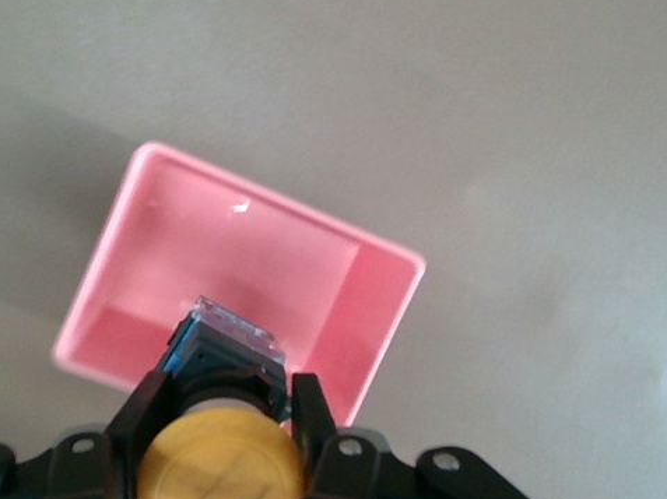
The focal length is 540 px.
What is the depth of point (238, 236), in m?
0.31
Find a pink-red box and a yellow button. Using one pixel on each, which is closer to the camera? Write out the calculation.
Pink-red box: at (239, 249), depth ≈ 31.3 cm
Yellow button: at (221, 473), depth ≈ 12.1 cm
Compare the depths: 12.1 < 31.3
Answer: yellow button
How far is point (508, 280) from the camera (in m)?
0.34
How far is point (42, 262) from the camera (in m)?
0.30
